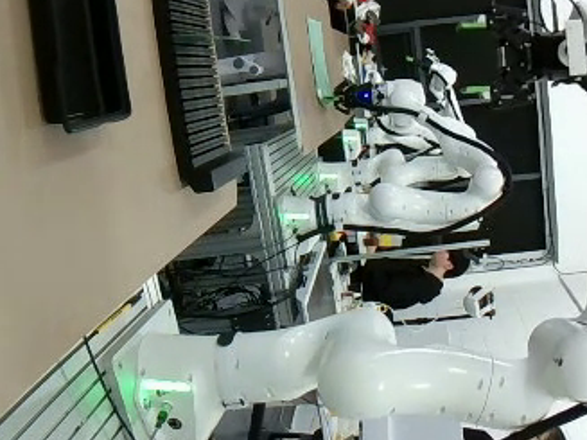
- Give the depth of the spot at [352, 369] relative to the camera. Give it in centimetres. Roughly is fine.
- That's 87 centimetres.
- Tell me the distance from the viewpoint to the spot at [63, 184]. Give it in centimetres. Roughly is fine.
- Depth: 59 centimetres.
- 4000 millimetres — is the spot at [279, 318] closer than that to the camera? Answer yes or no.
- Yes.
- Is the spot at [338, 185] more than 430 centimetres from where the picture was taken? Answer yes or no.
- No.
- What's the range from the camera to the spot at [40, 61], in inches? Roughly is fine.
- 22 inches.
